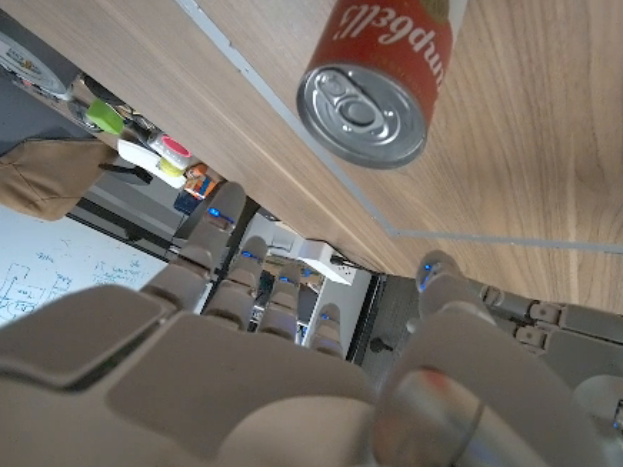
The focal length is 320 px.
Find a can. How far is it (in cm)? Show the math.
Pixel: (370, 84)
Opposite edges: (314, 51), (438, 89)
Apparent size = √((438 - 314)² + (89 - 51)²) = 130 px
Real size ≈ 5.9 cm
Distance = focal length × real size / apparent size = 320 × 5.9 / 130 = 14.5 cm
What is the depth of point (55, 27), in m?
0.351
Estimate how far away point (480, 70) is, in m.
0.220
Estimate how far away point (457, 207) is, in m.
0.385
